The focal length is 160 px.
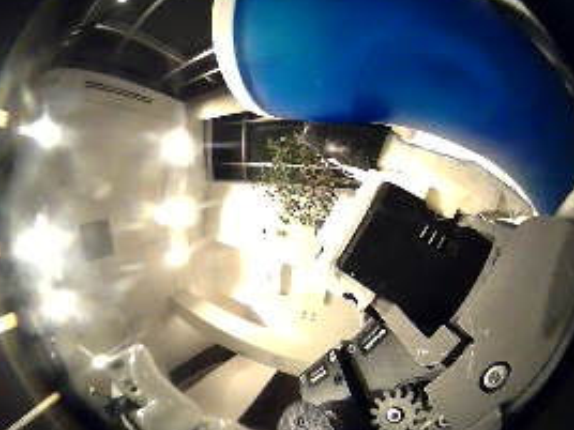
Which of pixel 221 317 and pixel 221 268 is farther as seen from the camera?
pixel 221 268

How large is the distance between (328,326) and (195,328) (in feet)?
9.597

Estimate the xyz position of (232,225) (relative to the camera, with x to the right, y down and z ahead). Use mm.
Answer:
(-1252, 253, 3684)

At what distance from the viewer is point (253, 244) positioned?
11.604ft

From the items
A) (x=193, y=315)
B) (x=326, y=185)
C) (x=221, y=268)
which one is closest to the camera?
(x=326, y=185)

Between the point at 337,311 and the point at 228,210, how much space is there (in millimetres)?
3337

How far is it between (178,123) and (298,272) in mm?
4119

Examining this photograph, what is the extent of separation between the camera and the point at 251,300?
12.135 feet

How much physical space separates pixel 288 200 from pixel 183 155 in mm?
2693

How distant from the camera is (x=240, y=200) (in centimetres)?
357.4

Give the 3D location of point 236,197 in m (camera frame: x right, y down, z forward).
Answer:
(-1.137, -0.374, 3.612)

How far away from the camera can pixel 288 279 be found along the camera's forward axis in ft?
11.345

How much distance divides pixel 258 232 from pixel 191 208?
1.671 m

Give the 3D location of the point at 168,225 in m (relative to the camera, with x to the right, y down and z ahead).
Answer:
(-2.515, 0.257, 3.048)

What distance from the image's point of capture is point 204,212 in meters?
3.847

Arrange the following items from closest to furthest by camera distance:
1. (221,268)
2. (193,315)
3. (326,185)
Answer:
(326,185) < (193,315) < (221,268)

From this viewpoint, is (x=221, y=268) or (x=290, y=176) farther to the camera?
(x=221, y=268)

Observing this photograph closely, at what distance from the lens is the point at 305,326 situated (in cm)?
307.4

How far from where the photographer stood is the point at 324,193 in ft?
6.803

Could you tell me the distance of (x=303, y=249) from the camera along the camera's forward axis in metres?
3.173

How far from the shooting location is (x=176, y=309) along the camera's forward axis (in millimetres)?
3142

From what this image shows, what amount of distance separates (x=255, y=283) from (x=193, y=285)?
1.652 m
